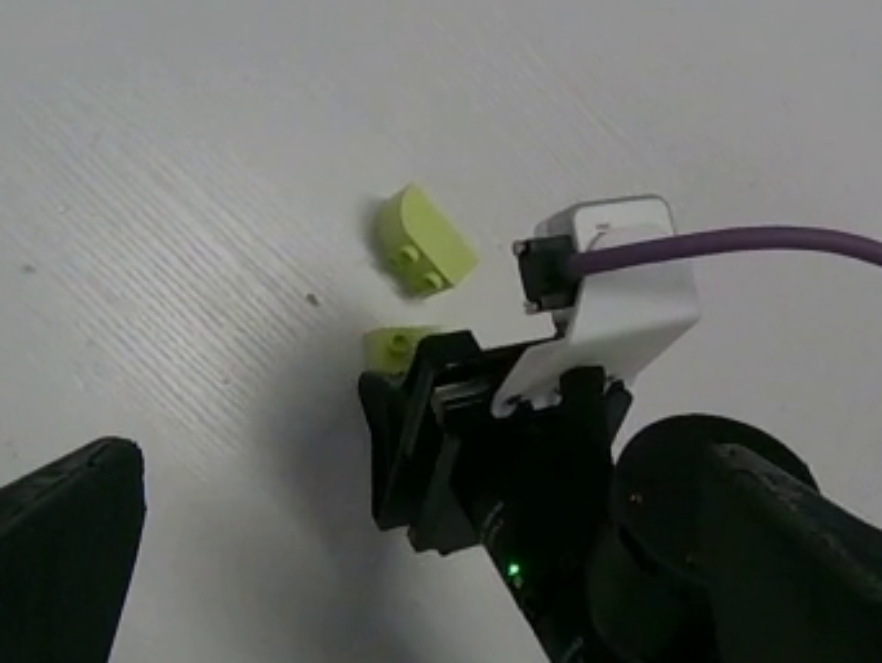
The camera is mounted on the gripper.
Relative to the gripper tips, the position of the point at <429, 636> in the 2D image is lower.
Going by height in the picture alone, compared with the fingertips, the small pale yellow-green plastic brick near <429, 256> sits higher.
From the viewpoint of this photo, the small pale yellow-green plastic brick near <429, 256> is 45.4 cm away.
